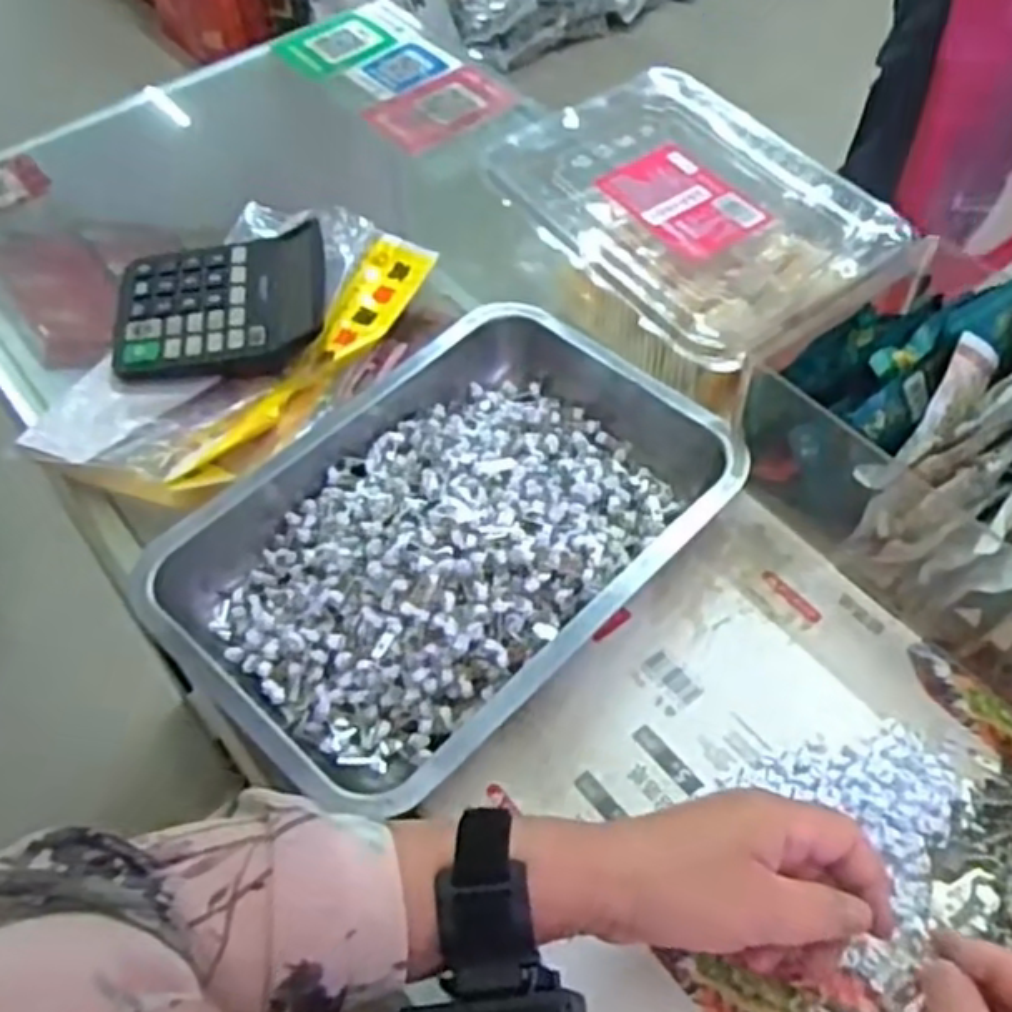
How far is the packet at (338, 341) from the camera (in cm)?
66.7
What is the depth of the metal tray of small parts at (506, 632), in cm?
57.0
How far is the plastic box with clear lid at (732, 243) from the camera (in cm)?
66.8
